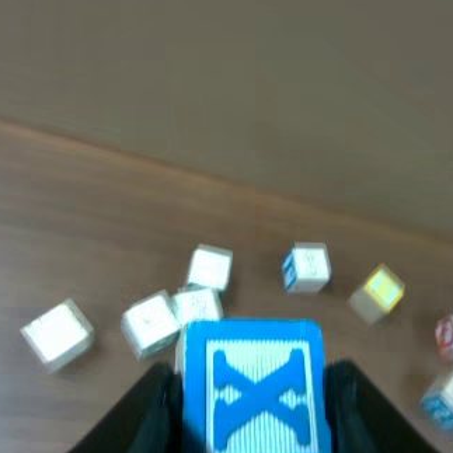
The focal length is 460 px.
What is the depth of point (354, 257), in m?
0.446
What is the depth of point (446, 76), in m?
0.324
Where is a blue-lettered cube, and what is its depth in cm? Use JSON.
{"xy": [257, 431], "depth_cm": 8.8}
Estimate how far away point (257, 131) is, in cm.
38.9
